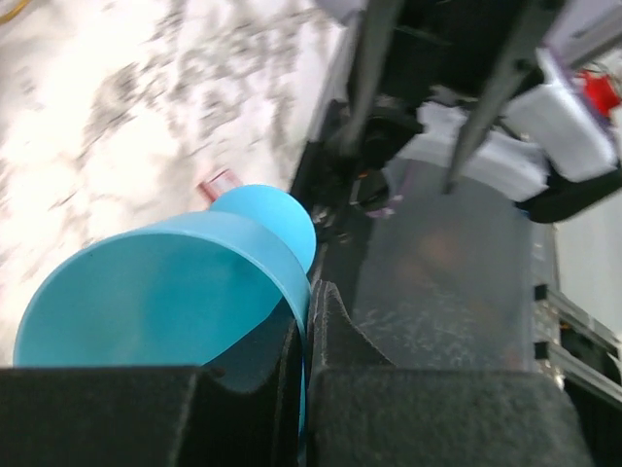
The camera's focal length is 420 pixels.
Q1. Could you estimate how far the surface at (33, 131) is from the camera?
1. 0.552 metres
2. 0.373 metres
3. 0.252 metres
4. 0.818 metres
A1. 2.

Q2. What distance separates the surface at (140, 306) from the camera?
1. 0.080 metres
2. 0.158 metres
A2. 2.

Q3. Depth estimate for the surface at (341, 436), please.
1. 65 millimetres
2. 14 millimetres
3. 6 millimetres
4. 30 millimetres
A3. 4.

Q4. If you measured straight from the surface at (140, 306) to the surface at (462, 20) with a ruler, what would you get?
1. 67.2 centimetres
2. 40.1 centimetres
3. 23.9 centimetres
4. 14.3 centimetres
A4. 3.

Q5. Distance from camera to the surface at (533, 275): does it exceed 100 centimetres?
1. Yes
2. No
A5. 2.

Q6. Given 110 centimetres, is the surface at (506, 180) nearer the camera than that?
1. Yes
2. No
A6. 1.

